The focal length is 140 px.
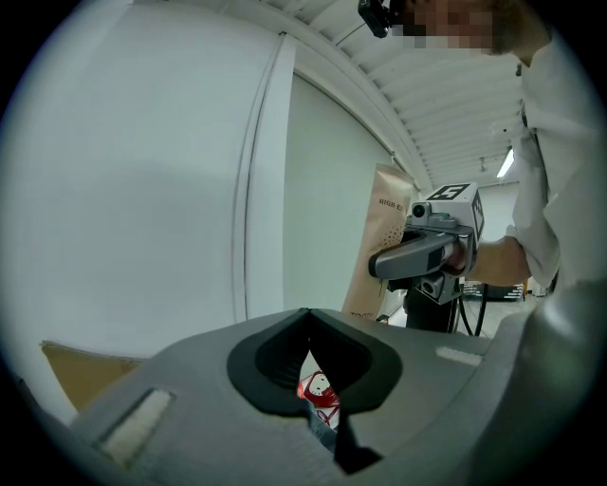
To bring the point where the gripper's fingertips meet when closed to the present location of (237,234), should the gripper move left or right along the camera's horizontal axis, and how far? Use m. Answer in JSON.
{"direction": "left", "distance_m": 0.173}

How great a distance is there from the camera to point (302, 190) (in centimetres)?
69.6

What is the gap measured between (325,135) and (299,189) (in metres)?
0.525

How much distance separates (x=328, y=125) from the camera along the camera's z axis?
2.889 feet

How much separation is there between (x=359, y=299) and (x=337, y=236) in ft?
2.365

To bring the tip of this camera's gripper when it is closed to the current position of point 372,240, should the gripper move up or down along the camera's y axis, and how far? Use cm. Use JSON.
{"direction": "up", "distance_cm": 5.3}

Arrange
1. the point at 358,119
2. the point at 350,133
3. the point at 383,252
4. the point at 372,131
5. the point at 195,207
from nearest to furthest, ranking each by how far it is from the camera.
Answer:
the point at 383,252 → the point at 195,207 → the point at 350,133 → the point at 358,119 → the point at 372,131

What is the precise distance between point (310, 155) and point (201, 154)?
0.611 metres

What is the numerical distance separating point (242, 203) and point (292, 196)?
35.0cm

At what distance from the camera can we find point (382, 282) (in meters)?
0.132

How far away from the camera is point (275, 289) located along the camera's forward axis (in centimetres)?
36.3

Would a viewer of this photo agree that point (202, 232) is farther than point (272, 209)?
No

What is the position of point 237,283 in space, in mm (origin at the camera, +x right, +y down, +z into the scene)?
(-164, 107, 327)

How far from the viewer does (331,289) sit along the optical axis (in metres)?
0.786

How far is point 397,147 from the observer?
5.286ft

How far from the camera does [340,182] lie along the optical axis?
895mm

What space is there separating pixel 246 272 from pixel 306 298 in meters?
0.432

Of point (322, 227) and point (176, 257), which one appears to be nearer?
point (176, 257)

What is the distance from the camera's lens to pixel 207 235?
296 millimetres

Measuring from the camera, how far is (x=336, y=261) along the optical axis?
0.820 m

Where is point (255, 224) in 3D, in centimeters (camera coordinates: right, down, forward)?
(-12.0, -3.9, 34.3)

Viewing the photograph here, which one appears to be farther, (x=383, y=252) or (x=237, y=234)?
(x=237, y=234)

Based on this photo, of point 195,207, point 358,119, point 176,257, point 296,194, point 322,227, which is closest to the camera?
point 176,257

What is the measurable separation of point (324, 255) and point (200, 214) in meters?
0.610

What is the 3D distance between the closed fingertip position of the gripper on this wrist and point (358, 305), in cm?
5.4

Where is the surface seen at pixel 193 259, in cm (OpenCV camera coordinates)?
(-24.8, 4.4, 27.2)

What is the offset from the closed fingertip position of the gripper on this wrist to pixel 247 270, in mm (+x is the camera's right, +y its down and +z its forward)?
(-146, 20, 221)
